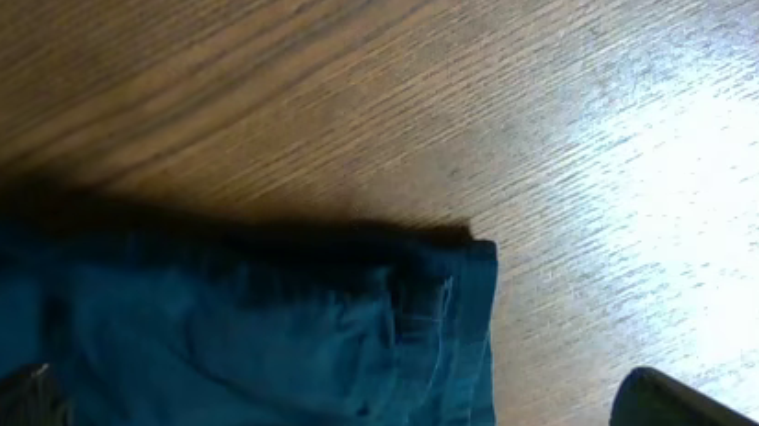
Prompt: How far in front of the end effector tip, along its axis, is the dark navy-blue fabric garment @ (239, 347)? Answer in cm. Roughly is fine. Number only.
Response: 7

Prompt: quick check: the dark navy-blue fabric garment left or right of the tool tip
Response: left

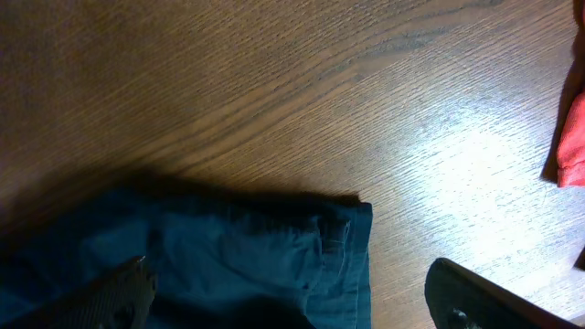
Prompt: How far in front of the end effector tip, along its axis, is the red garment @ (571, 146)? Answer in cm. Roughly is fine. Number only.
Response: 13

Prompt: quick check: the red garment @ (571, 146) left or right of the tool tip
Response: right

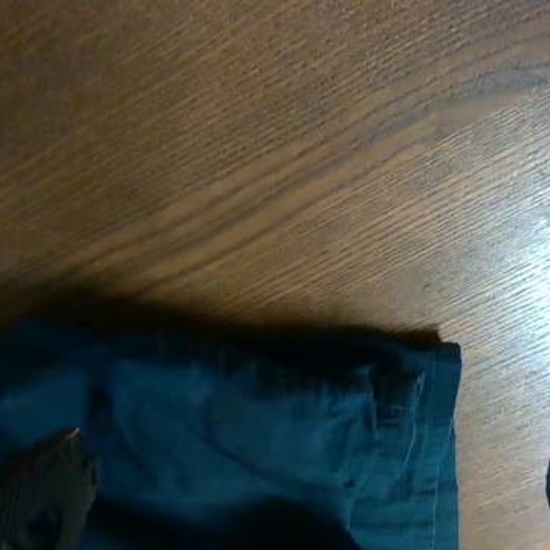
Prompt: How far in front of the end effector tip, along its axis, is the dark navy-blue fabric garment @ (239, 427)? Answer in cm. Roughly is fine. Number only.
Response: 7

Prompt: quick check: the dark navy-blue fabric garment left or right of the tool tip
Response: left

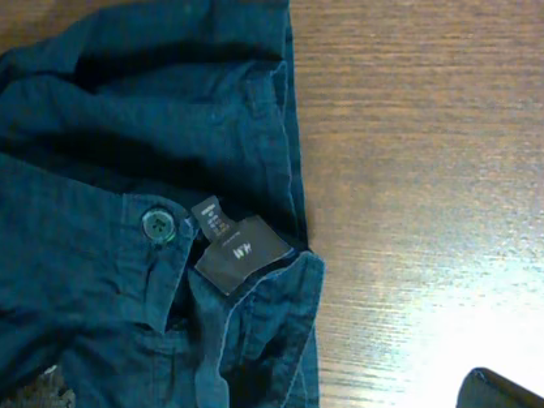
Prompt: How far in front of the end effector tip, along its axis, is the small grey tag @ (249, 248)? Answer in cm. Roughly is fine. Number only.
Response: 12

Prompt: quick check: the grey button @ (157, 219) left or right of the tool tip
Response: left

